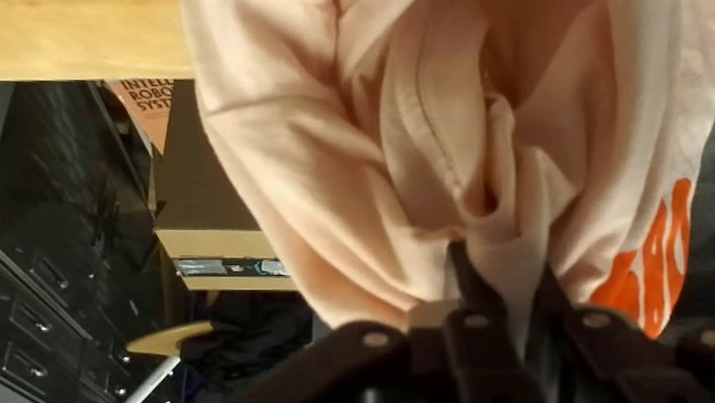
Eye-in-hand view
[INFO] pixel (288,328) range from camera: 1306 millimeters
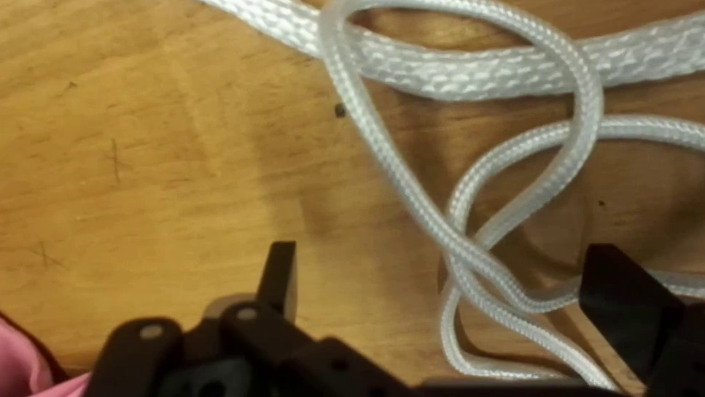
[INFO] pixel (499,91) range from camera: 145 millimeters
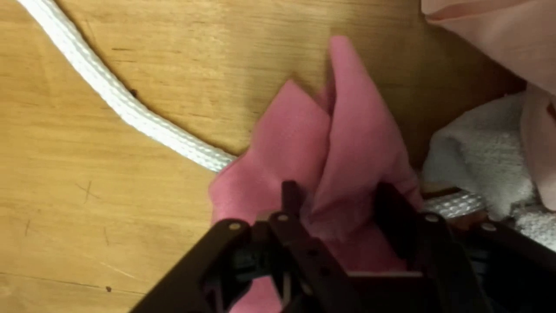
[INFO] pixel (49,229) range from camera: 238 millimeters
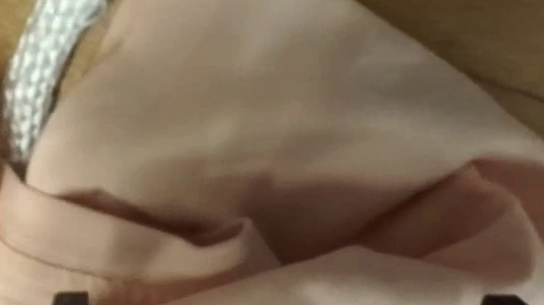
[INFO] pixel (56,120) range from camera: 175 millimeters
